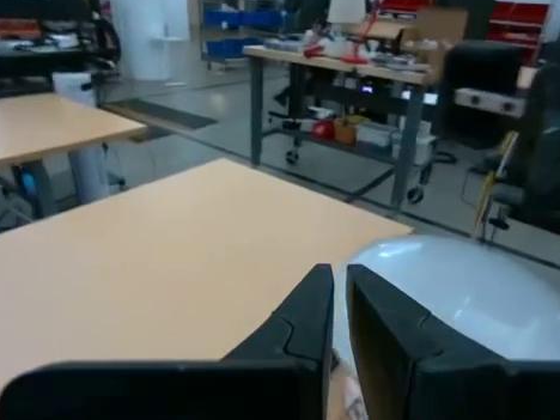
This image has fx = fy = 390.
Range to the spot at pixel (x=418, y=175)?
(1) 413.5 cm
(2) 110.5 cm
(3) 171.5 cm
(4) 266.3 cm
4
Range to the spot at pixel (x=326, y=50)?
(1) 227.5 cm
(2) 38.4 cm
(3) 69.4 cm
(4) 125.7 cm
1
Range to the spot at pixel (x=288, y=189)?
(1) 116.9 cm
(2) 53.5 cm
1
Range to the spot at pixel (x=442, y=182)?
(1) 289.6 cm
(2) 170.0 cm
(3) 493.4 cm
1
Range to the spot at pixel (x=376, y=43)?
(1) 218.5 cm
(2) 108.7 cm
1
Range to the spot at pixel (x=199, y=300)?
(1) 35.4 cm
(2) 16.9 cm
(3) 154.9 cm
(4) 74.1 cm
4
